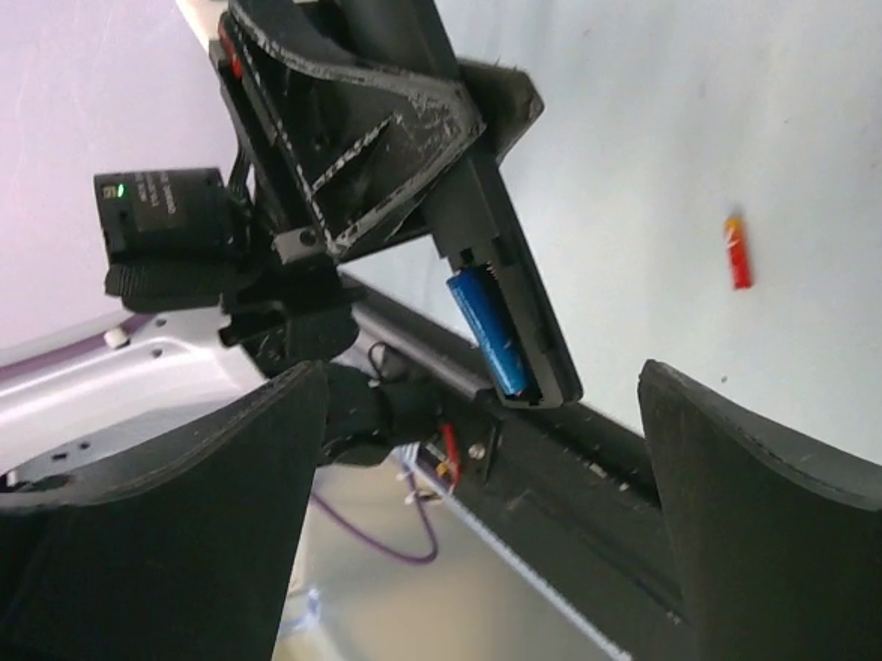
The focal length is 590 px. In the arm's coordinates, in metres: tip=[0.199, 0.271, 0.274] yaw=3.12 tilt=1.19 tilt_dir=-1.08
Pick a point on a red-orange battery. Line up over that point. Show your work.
Red-orange battery: at (737, 239)
Going straight down, the gripper lands at: (863, 349)
Error right in the image ≈ -0.061 m
Error up in the image ≈ 0.066 m
Image right, in the arm's axes = (cos(yaw), sin(yaw)) = (cos(3.12), sin(3.12)) = (-1.000, 0.022)
Image up, in the arm's axes = (-sin(yaw), cos(yaw)) = (-0.022, -1.000)
Move = error right × image right + error up × image up = -0.061 × (-1.000, 0.022) + 0.066 × (-0.022, -1.000) = (0.060, -0.067) m
New position = tip + move = (0.199, 0.271) + (0.060, -0.067) = (0.259, 0.204) m
Length of the move = √(0.060² + (-0.067)²) = 0.090 m
Lined up before the move (within 0.02 m)? 0.090 ≥ 0.02, so no
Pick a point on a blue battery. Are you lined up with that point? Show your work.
Blue battery: at (472, 284)
Going straight down, the gripper lands at: (863, 349)
Error right in the image ≈ -0.030 m
Error up in the image ≈ 0.025 m
Image right, in the arm's axes = (cos(yaw), sin(yaw)) = (cos(3.12), sin(3.12)) = (-1.000, 0.022)
Image up, in the arm's axes = (-sin(yaw), cos(yaw)) = (-0.022, -1.000)
Move = error right × image right + error up × image up = -0.030 × (-1.000, 0.022) + 0.025 × (-0.022, -1.000) = (0.029, -0.026) m
New position = tip + move = (0.199, 0.271) + (0.029, -0.026) = (0.228, 0.245) m
Length of the move = √(0.029² + (-0.026)²) = 0.039 m
Lined up (within 0.02 m)? 0.039 ≥ 0.02, so no
